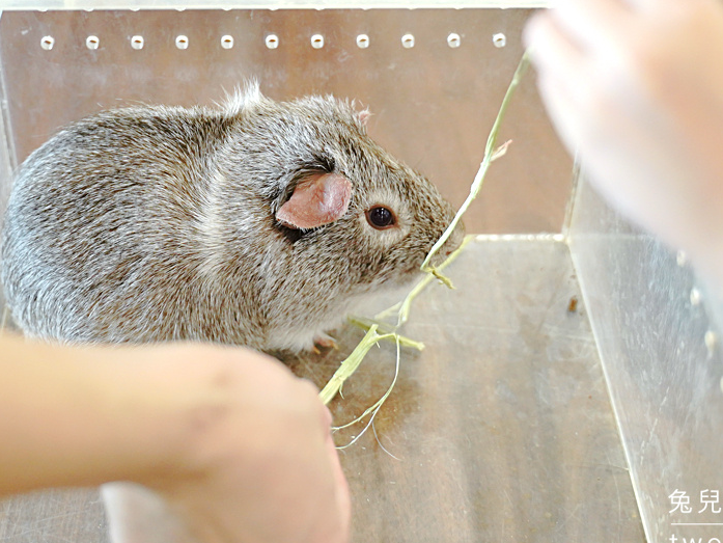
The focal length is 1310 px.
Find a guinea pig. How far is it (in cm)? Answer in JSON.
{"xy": [215, 222], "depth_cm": 58.6}
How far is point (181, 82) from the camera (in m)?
0.627
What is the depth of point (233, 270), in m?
0.589
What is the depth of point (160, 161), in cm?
58.3
